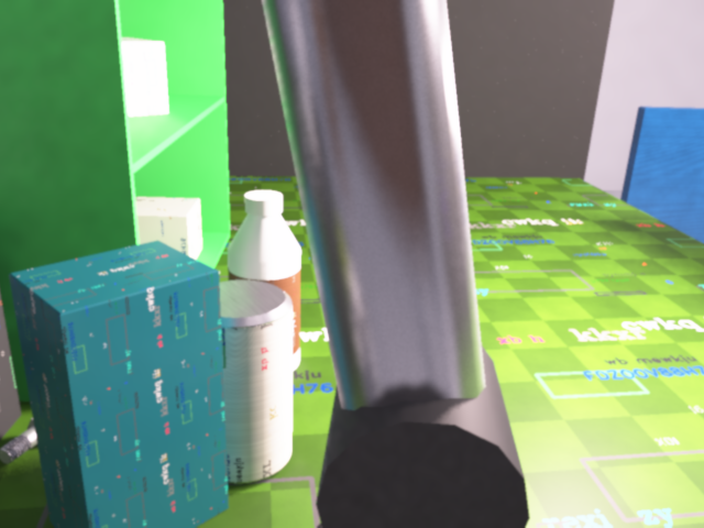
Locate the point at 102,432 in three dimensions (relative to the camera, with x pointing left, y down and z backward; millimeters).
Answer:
(125, 84, -325)

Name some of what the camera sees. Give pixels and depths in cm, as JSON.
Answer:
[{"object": "box", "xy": [125, 387], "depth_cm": 32.7}, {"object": "can", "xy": [256, 378], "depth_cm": 39.7}]

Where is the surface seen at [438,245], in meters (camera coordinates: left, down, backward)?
(-0.032, -0.007, -0.236)

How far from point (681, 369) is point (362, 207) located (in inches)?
19.15

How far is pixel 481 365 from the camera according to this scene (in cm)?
27.4

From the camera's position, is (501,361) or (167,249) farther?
(501,361)

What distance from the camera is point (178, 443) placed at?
362 mm

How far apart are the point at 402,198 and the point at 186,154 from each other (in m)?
0.672

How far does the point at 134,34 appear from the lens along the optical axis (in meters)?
0.789

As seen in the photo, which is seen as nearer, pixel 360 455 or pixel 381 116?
pixel 381 116

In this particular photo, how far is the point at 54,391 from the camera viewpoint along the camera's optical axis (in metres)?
0.324

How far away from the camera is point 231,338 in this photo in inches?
15.11

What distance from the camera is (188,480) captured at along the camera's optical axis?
37.5 cm

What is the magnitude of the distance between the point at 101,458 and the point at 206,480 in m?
0.075

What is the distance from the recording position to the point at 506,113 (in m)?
1.240

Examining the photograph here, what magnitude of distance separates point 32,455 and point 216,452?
0.154 metres

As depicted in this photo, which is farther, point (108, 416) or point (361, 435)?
point (108, 416)

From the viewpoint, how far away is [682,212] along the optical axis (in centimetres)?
174.4
